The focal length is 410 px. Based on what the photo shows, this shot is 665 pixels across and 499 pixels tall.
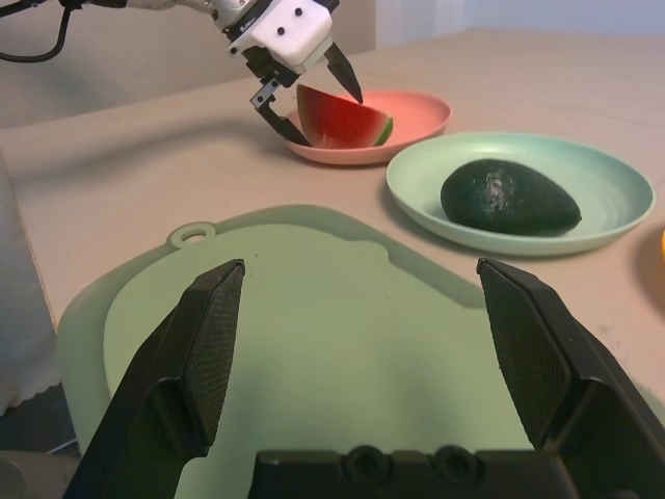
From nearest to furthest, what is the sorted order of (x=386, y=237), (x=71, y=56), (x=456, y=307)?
(x=456, y=307) < (x=386, y=237) < (x=71, y=56)

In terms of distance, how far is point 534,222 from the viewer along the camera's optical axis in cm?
25.9

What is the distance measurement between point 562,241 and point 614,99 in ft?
1.200

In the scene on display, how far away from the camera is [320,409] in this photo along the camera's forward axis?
0.625 ft

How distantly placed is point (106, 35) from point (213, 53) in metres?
0.209

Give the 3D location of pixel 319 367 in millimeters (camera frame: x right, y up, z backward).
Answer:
(-4, -61, -209)

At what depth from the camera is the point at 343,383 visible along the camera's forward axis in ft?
0.659

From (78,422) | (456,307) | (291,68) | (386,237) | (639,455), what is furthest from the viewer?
(291,68)

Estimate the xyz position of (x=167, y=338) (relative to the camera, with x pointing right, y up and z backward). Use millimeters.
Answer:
(-34, -19, -88)

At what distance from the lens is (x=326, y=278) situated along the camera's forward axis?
265mm

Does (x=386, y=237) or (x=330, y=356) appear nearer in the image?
(x=330, y=356)

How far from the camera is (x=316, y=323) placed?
0.233m

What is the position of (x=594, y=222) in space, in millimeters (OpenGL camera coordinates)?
(189, 18, -285)

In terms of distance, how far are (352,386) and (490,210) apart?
0.146 m

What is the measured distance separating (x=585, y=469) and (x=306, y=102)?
399mm

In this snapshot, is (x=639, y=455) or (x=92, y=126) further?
(x=92, y=126)

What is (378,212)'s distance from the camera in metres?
0.325

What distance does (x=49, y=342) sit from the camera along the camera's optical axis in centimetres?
98.5

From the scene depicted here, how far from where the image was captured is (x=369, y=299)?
0.247 metres

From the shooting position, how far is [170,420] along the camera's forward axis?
0.082 metres

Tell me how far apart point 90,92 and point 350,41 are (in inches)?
22.89

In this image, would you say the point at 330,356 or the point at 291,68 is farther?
the point at 291,68

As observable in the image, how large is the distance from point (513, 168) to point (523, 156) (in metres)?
0.111
